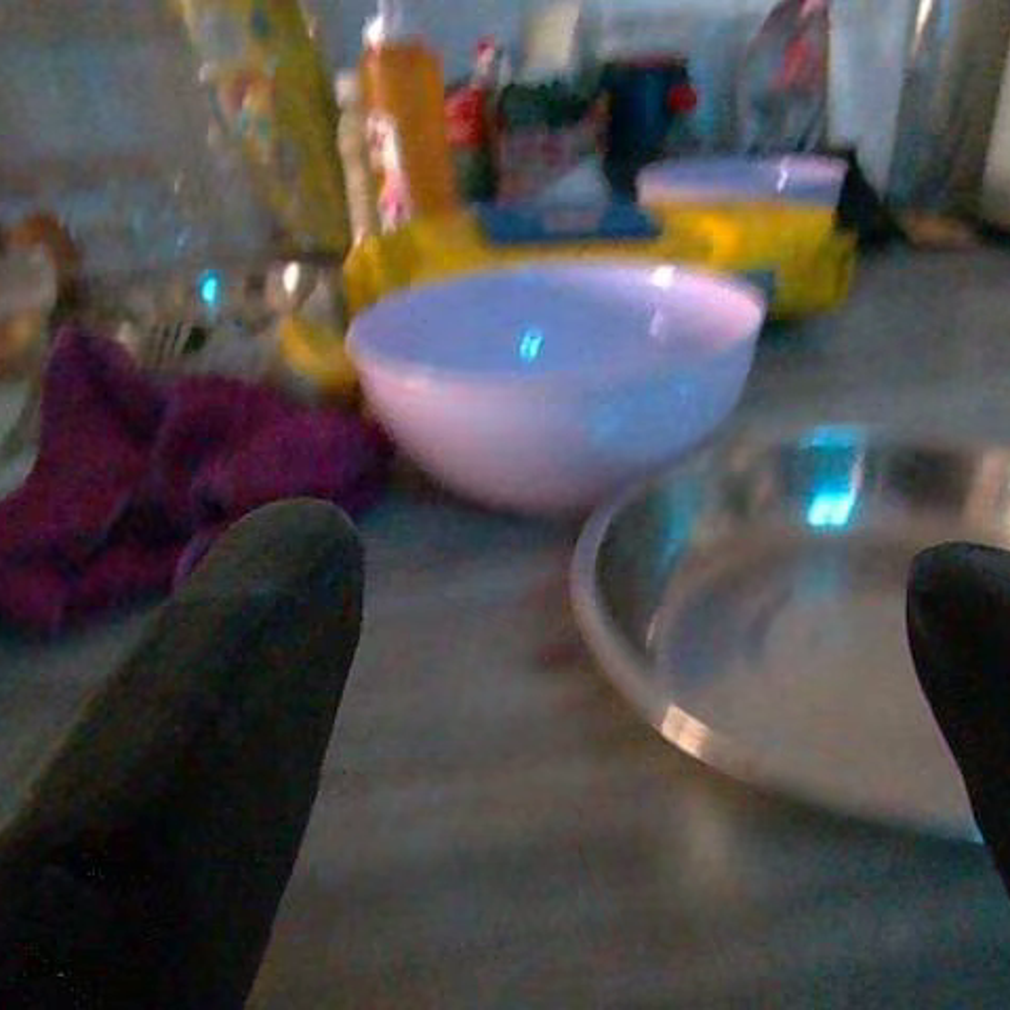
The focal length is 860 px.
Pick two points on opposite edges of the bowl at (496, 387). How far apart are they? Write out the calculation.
True size ~ 12.0 cm
Endpoints: (362, 387), (741, 387)
Apparent size = 741 - 362 = 379 px
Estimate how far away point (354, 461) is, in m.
0.288
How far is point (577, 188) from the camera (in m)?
0.593
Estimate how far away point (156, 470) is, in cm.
27.5
